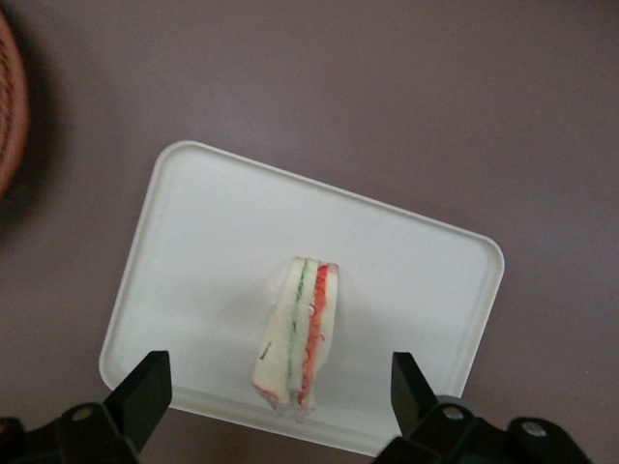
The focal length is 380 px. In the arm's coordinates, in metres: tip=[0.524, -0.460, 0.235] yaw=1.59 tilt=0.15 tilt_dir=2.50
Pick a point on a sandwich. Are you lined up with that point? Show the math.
Sandwich: at (298, 333)
Going straight down, the gripper lands at: (279, 276)
Offset right in the picture ≈ 0.017 m
Offset up in the picture ≈ -0.052 m
Picture right, in the arm's axes = (cos(yaw), sin(yaw)) = (cos(1.59), sin(1.59)) = (-0.019, 1.000)
Picture up, in the arm's axes = (-sin(yaw), cos(yaw)) = (-1.000, -0.019)
Move = offset right × picture right + offset up × picture up = 0.017 × (-0.019, 1.000) + (-0.052) × (-1.000, -0.019) = (0.052, 0.018) m
Goal = tip + move = (0.524, -0.460) + (0.052, 0.018) = (0.576, -0.442) m
Length of the move = √(0.052² + 0.018²) = 0.055 m
Lined up (within 0.02 m)? 0.055 ≥ 0.02, so no
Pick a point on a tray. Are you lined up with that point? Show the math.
Tray: at (214, 232)
Going straight down, the gripper lands at: (279, 276)
Offset right in the picture ≈ -0.065 m
Offset up in the picture ≈ 0.047 m
Picture right, in the arm's axes = (cos(yaw), sin(yaw)) = (cos(1.59), sin(1.59)) = (-0.019, 1.000)
Picture up, in the arm's axes = (-sin(yaw), cos(yaw)) = (-1.000, -0.019)
Move = offset right × picture right + offset up × picture up = -0.065 × (-0.019, 1.000) + 0.047 × (-1.000, -0.019) = (-0.046, -0.066) m
Goal = tip + move = (0.524, -0.460) + (-0.046, -0.066) = (0.478, -0.526) m
Length of the move = √((-0.046)² + (-0.066)²) = 0.080 m
Lined up (within 0.02 m)? 0.080 ≥ 0.02, so no
